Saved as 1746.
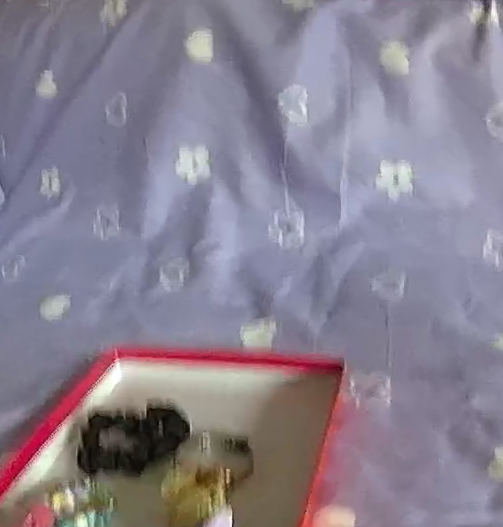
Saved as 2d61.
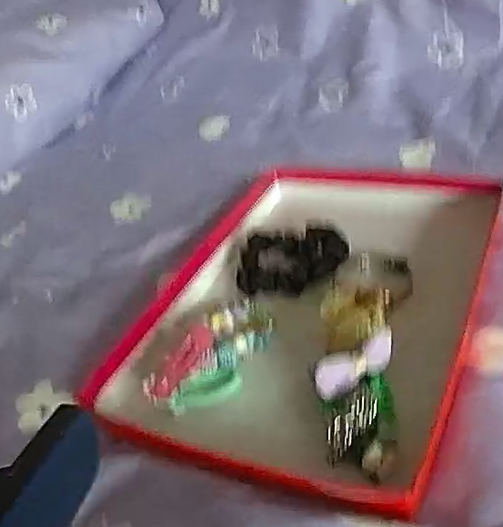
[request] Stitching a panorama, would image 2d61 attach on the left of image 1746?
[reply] yes
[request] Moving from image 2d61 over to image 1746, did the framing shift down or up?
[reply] up
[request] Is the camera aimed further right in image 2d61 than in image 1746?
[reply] no
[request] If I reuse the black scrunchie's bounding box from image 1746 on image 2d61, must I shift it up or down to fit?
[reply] up
